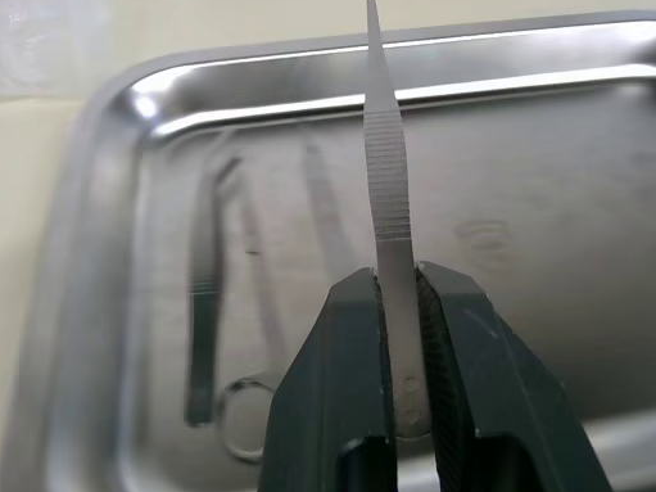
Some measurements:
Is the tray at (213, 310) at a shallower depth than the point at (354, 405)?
no
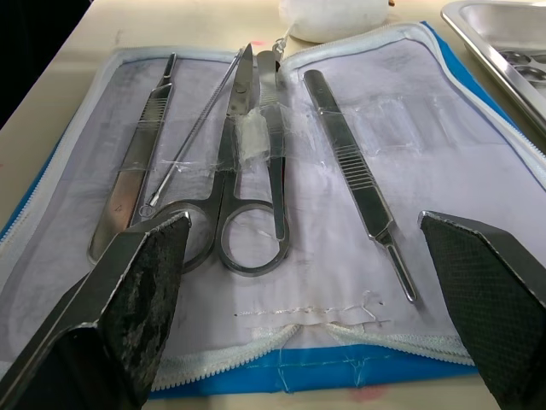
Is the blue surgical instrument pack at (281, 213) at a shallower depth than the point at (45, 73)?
yes
